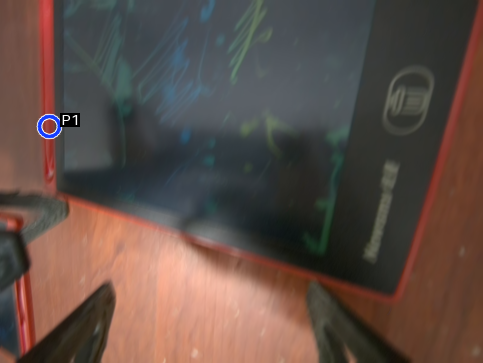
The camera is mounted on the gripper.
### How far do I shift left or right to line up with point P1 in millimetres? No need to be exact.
119 mm left

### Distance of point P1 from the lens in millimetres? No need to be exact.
146 mm

